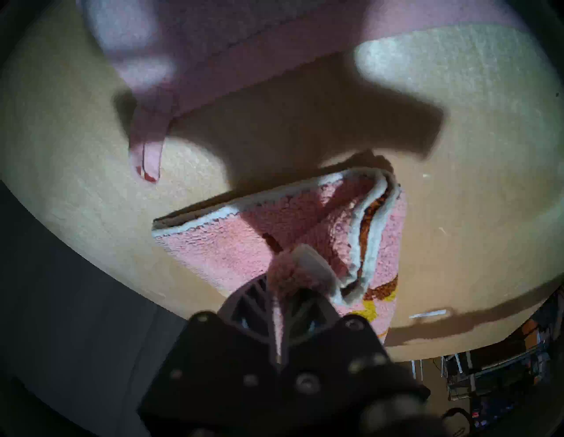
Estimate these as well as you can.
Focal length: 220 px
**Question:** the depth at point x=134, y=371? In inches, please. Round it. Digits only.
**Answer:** 26

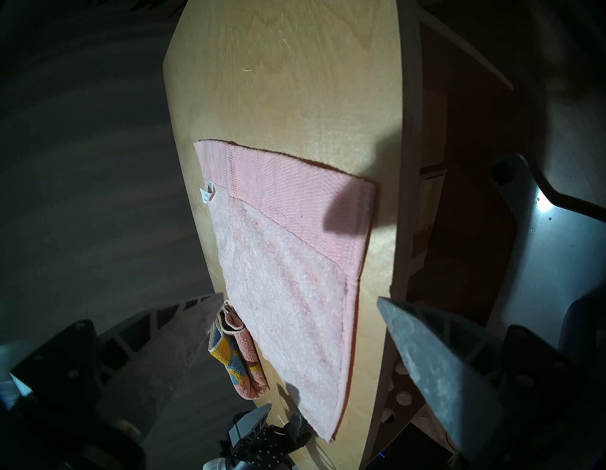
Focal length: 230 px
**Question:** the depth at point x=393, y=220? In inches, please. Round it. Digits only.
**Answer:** 4

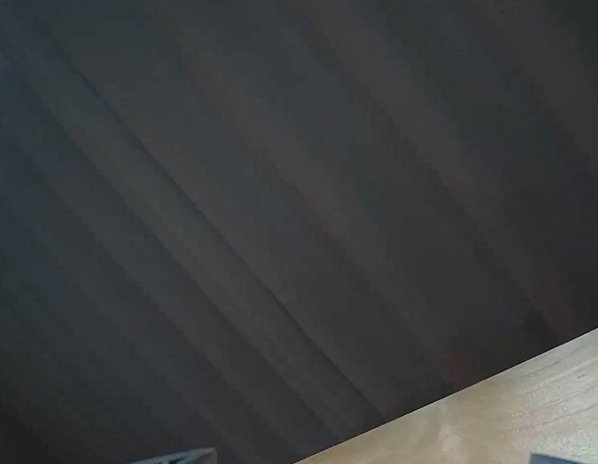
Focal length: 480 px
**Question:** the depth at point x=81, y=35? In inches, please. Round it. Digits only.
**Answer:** 43

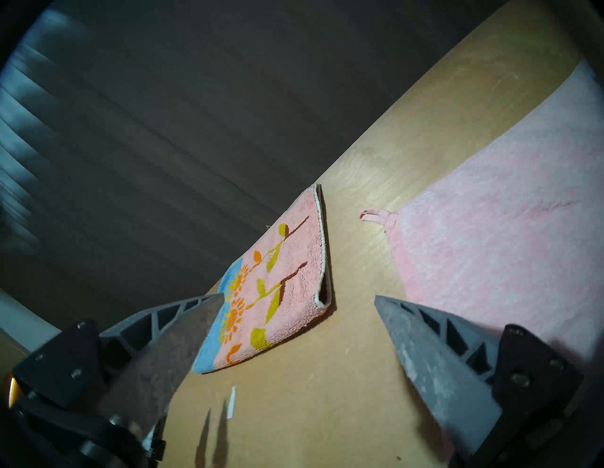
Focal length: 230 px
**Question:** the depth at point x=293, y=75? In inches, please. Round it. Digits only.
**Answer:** 31

